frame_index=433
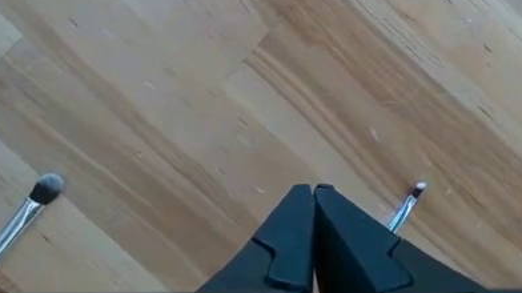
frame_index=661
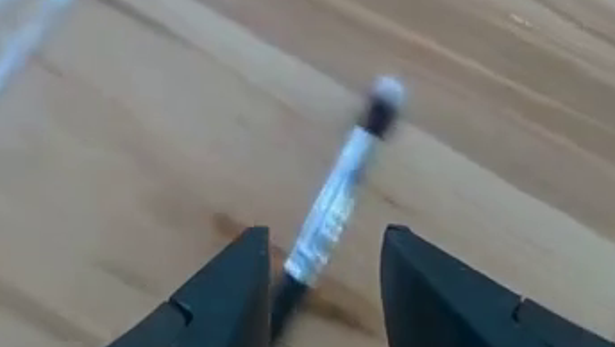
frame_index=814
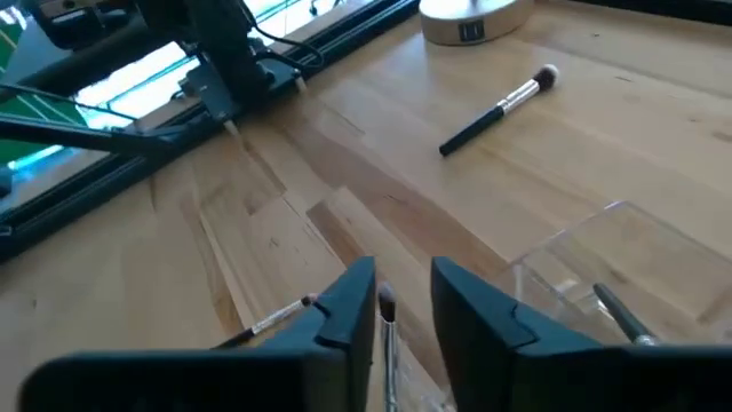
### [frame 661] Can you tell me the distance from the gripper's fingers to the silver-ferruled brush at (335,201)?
The gap is 1.7 inches.

